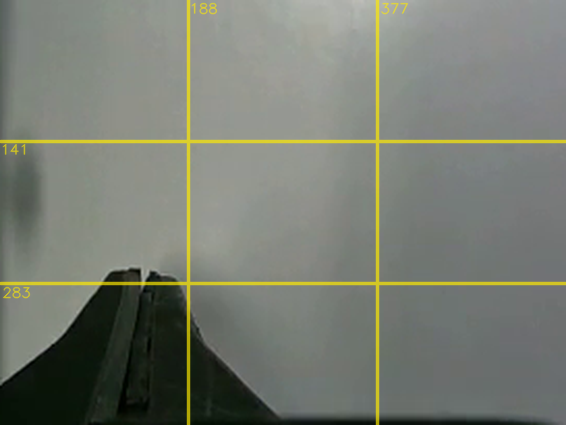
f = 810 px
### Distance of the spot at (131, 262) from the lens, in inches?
6.7 inches

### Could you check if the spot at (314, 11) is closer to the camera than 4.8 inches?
no

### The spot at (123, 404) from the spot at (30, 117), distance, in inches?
3.9 inches

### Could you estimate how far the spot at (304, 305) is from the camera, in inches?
6.6 inches

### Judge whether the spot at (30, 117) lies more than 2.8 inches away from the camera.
yes

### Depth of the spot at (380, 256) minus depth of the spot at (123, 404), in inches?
3.0 inches

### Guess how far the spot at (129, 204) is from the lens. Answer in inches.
6.6 inches

